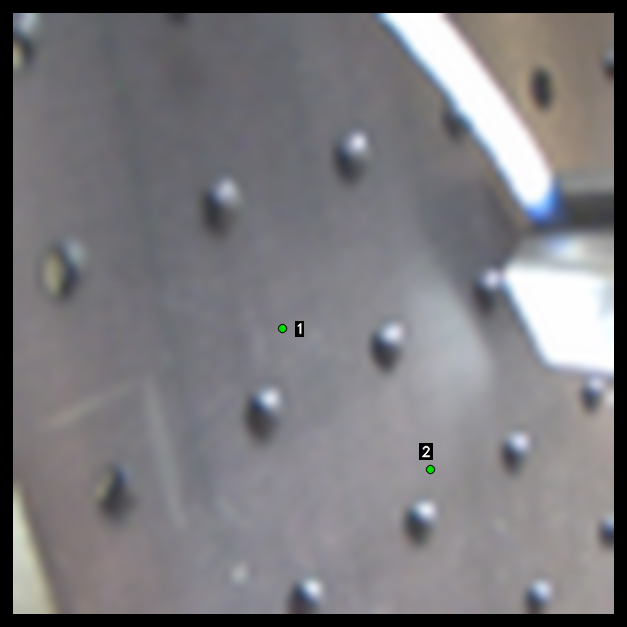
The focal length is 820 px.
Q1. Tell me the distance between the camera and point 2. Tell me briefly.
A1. The camera's distance to point 2 comes out to 14.3 centimetres.

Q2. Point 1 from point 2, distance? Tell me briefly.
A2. As the crow flies, point 1 to point 2 is 3.6 centimetres.

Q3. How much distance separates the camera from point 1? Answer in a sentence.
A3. Seen from the camera, point 1 lies at a depth of 12.7 centimetres.

